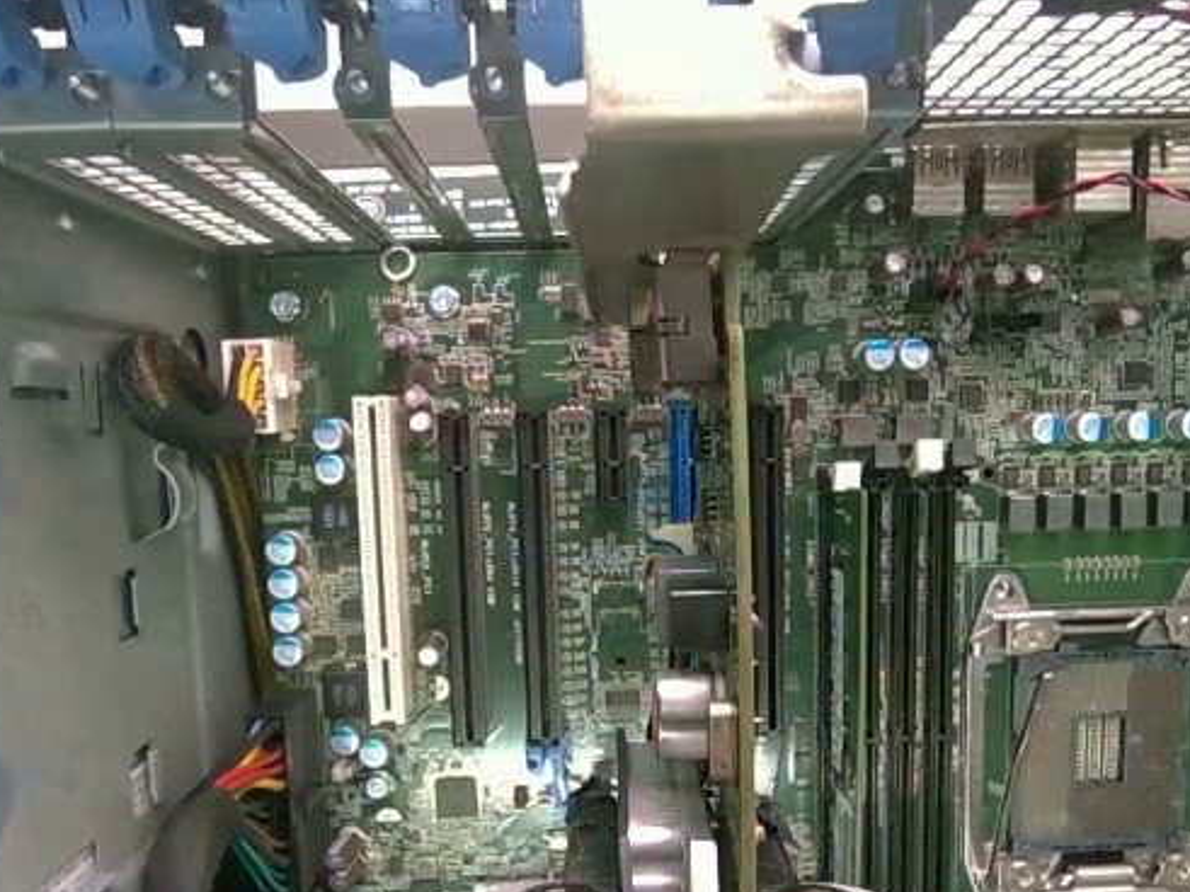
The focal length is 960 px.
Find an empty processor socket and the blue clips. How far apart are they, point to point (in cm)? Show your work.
Empty processor socket: at (1094, 757), depth ≈ 26.9 cm
Blue clips: at (430, 20), depth ≈ 12.9 cm
Gap in the image plane ≈ 20.9 cm
Depth gap = 26.9 - 12.9 = 14.0 cm
Straight-line distance = √(gap in the image plane² + depth gap²) = √(20.9² + 14.0²) = 25.2 cm
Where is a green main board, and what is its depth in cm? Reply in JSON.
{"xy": [1060, 418], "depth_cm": 25.6}
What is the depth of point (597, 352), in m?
0.25
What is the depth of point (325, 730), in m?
0.26
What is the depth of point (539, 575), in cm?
25.8
